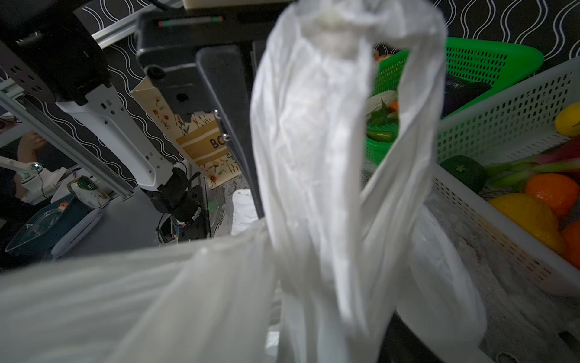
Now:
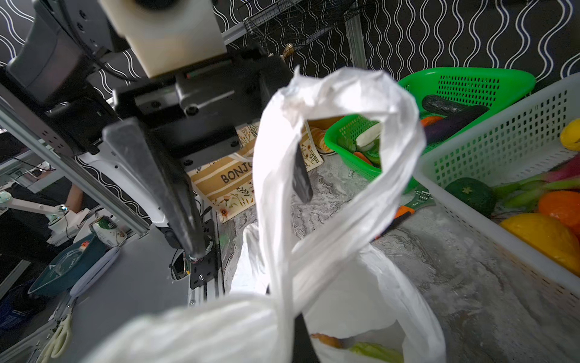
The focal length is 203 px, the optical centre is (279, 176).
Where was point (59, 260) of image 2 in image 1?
[37, 220]
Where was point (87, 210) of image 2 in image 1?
[64, 170]
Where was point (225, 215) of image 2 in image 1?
[214, 181]
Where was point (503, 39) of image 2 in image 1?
[519, 10]
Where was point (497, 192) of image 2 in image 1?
[488, 172]
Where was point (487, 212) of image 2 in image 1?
[476, 190]
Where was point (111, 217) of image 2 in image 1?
[90, 177]
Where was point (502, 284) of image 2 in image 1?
[479, 257]
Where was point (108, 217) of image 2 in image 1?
[88, 177]
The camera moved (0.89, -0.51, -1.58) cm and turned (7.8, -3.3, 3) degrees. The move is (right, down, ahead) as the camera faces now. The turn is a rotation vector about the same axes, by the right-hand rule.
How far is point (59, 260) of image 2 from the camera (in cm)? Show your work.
Match in image 1: (37, 220)
Lens distortion: small
Without the rotation = (37, 220) rotated by (-7.8, 3.3, -3) degrees = (57, 258)
Parallax in x = 57 - 59 = -2 px, too small to triangulate
Depth by eye ≈ 72.8 cm
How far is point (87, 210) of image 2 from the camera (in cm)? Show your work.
Match in image 1: (64, 170)
Lens distortion: small
Without the rotation = (64, 170) rotated by (-7.8, 3.3, -3) degrees = (86, 208)
Parallax in y = 208 - 210 = -2 px, too small to triangulate
Depth by eye ≈ 106.4 cm
